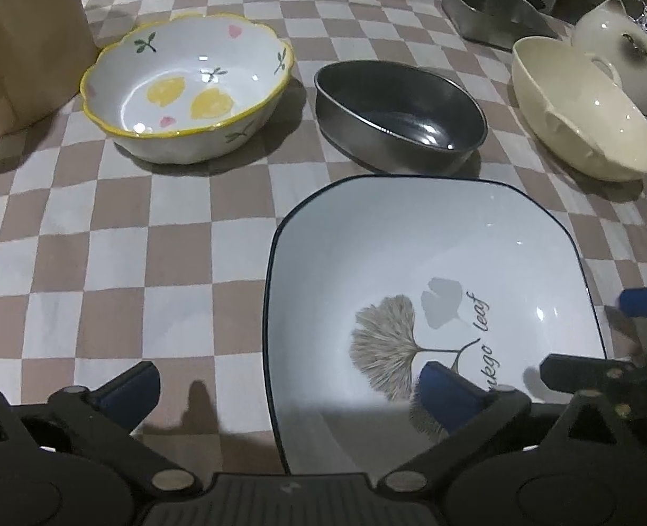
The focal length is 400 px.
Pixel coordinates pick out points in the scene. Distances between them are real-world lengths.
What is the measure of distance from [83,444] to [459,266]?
0.704 ft

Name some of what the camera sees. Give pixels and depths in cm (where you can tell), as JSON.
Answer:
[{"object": "dark metal bowl", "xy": [399, 115], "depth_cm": 28.3}, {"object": "white square plate", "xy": [428, 258], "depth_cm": 22.9}, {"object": "metal tray", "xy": [492, 15]}, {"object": "cream handled bowl", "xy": [582, 115], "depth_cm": 34.7}, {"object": "cat-shaped pot", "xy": [624, 52]}, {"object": "yellow-rimmed flower bowl", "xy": [185, 99], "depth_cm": 26.3}]

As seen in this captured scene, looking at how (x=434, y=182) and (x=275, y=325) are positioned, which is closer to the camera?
(x=275, y=325)

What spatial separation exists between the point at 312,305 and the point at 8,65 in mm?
282

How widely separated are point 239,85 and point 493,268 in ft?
0.727

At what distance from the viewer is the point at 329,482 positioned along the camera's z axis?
0.197 feet

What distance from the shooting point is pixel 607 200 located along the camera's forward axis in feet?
0.976

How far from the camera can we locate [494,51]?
379mm

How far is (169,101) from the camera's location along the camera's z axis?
0.854 feet

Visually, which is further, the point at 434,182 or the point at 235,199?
the point at 235,199

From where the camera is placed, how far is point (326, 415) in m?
0.183

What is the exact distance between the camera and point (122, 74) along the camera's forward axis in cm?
25.4

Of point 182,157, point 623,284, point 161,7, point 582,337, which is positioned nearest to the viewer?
point 582,337

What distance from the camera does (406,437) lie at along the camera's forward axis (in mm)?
183

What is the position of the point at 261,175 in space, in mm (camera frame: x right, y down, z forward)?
(-39, -56, 249)

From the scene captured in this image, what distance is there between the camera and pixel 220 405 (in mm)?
182

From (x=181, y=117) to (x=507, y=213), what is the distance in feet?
0.740

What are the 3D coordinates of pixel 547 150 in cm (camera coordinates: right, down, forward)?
(20.6, -10.3, 31.0)
